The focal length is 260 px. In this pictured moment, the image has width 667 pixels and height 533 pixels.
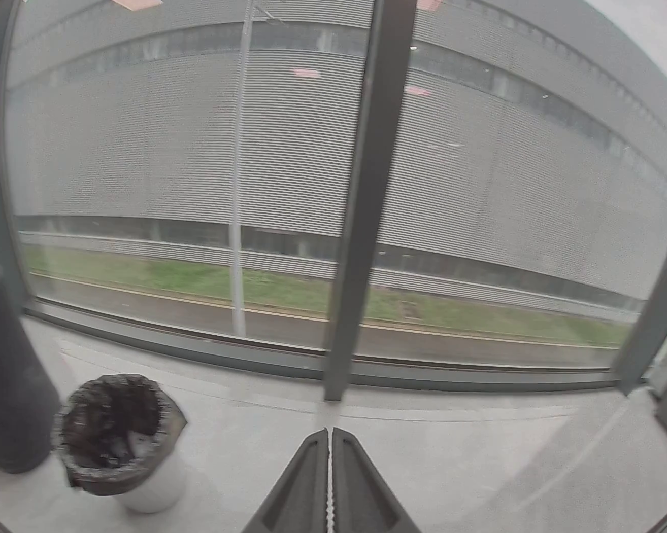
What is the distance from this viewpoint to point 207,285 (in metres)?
0.768

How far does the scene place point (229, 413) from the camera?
625mm

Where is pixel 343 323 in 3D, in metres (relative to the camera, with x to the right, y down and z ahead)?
(0.024, 0.136, 0.614)

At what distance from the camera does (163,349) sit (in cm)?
76.2

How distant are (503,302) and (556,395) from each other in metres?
0.535

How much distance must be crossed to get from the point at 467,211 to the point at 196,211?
2.436ft

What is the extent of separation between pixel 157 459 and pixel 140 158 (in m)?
0.746

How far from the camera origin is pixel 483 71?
1.701 ft

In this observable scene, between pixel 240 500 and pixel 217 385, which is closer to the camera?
pixel 240 500

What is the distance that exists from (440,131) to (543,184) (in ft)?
1.134

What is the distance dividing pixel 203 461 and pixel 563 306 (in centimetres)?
122.7

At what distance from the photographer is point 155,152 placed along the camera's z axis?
617mm

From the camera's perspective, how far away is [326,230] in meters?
0.701

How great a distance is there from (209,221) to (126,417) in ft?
1.769

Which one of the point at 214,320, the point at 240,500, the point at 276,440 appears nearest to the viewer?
the point at 240,500

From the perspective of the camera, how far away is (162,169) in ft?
2.083

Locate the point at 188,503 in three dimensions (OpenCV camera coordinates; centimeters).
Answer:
(-31.4, 50.4, 38.2)

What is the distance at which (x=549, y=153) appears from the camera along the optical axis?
1.912 ft

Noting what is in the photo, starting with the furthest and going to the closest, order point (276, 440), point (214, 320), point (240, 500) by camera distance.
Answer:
point (214, 320) > point (276, 440) > point (240, 500)

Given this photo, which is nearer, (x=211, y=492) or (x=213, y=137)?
(x=211, y=492)

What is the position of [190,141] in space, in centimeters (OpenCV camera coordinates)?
(-37.4, -33.7, 61.1)

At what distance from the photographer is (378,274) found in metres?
0.741

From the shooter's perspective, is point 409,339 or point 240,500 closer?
point 240,500
